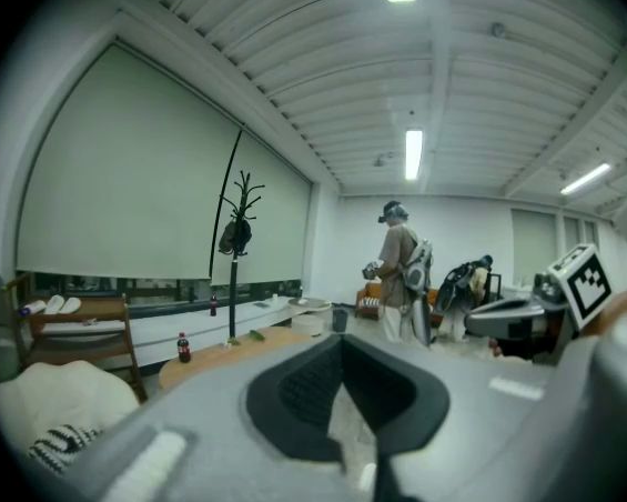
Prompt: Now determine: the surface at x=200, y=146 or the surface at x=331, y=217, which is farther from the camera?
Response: the surface at x=331, y=217

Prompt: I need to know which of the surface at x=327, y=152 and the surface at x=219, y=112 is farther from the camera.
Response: the surface at x=327, y=152

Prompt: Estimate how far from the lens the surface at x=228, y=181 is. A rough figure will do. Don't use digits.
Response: one hundred seventy-two centimetres

